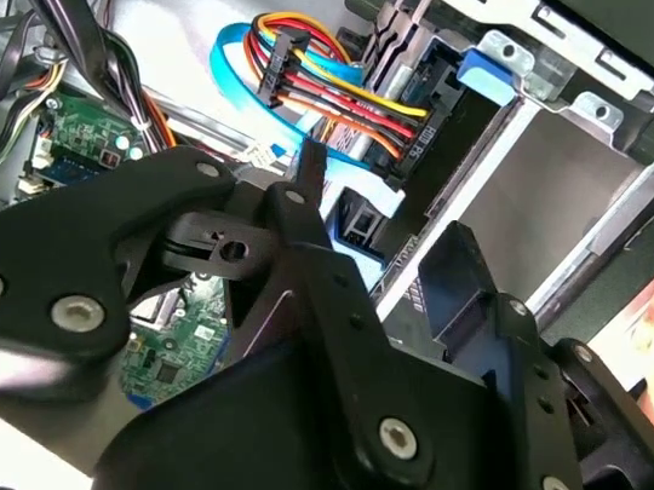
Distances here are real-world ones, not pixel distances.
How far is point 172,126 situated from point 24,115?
0.08 metres

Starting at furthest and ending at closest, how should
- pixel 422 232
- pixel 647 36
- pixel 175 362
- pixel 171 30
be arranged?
pixel 175 362
pixel 171 30
pixel 422 232
pixel 647 36

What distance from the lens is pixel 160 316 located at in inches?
14.07

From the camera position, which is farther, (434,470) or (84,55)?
(84,55)

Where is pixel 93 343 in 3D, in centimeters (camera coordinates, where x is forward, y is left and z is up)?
(6.2, 2.9, -1.2)

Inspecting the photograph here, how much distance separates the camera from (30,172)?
0.28m

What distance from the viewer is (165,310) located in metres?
0.35

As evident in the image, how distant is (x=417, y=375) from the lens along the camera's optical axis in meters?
0.09

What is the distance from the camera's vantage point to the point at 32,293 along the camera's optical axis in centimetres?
6.3

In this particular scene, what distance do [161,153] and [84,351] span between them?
5.4cm

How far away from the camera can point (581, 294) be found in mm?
156

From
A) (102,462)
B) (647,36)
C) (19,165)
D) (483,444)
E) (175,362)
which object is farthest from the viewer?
(175,362)

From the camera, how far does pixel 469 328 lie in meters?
0.12

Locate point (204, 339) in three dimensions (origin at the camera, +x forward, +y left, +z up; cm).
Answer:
(37.5, 9.4, -7.3)

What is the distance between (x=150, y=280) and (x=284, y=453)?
0.05 metres

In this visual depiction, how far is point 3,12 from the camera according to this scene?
26.0cm

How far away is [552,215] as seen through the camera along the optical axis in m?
0.20

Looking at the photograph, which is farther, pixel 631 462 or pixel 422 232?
pixel 422 232

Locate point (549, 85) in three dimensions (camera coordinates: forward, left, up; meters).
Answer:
(0.139, -0.067, 0.048)

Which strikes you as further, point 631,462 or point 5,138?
point 5,138

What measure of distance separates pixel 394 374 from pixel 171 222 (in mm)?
52

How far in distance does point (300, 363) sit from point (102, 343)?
2.9 centimetres
